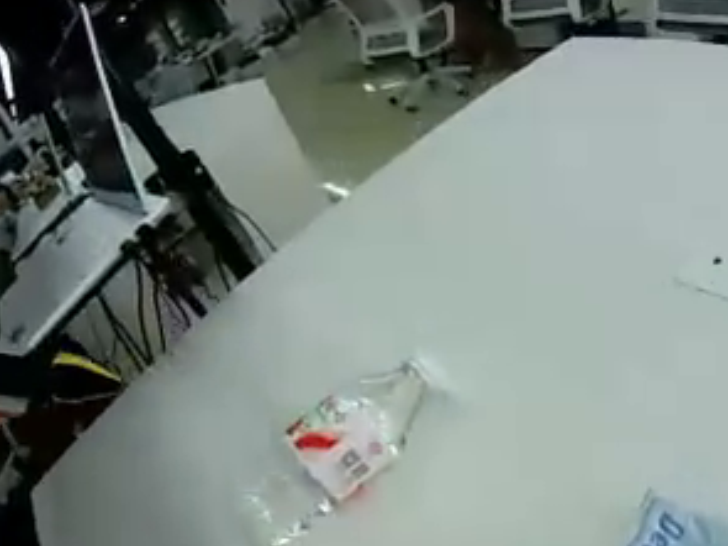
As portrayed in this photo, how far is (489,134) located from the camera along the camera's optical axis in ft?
2.272

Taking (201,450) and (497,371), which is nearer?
(497,371)

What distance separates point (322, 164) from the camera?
3.148 meters

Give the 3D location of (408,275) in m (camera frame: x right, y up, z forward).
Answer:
(0.043, -0.002, 0.510)

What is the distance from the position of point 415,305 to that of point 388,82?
3.725 m

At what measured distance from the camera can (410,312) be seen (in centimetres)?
46.4

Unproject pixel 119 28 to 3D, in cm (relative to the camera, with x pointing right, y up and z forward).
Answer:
(-260.4, 270.2, 473.5)

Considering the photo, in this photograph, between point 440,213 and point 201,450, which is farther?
point 440,213

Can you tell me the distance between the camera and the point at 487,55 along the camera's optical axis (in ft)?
10.576

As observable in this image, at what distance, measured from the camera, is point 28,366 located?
27.6 centimetres

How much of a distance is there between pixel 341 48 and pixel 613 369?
513.8 centimetres

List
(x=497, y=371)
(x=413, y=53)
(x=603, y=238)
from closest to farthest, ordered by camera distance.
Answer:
(x=497, y=371) → (x=603, y=238) → (x=413, y=53)

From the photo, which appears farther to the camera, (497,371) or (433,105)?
(433,105)

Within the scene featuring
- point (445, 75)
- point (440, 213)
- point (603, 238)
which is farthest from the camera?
point (445, 75)

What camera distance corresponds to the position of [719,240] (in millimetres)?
370

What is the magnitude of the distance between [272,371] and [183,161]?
0.358m

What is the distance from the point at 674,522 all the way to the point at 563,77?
28.97 inches

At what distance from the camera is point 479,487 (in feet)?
0.986

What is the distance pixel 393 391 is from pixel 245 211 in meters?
1.900

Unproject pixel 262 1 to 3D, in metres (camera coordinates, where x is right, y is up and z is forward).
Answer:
(-1.137, 3.070, 5.213)

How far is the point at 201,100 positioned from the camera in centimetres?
232.5

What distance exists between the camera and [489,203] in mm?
553

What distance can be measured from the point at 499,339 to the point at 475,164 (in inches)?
12.27
